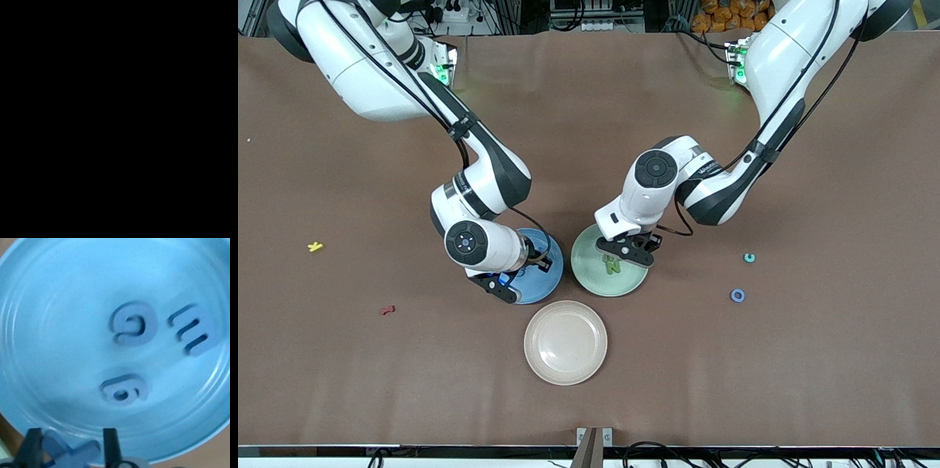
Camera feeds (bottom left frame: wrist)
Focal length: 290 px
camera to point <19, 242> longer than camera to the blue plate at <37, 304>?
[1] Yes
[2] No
2
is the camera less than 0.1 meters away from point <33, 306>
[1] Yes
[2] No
2
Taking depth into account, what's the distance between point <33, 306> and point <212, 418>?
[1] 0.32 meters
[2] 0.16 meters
2
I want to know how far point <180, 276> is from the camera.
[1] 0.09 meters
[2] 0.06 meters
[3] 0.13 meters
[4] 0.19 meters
4
